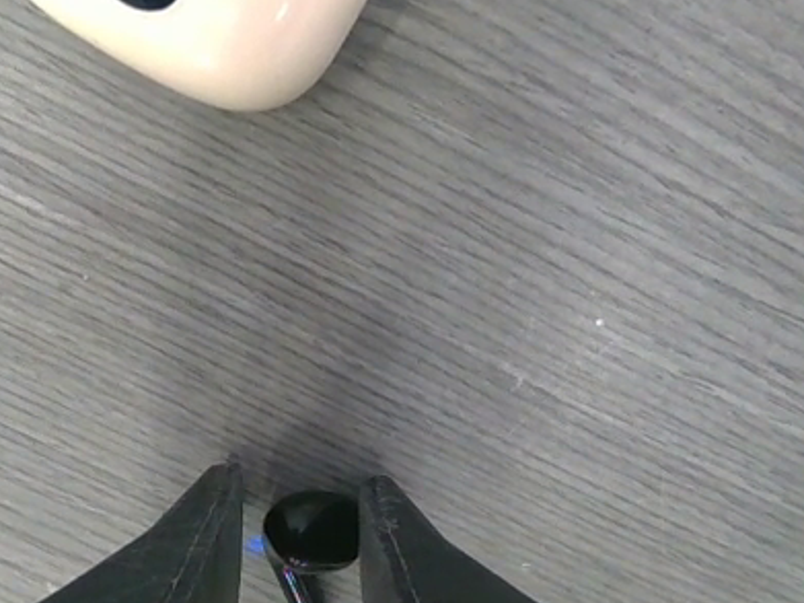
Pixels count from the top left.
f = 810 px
> How far are you from the charging case at (233, 3)? Measure from the fingertips. (Unit: centimeters)
Close to 8.3cm.
> how far is the black earbud at (311, 527) off the gripper centerline, left or right, in centimeters?
Around 0.3cm to the right.
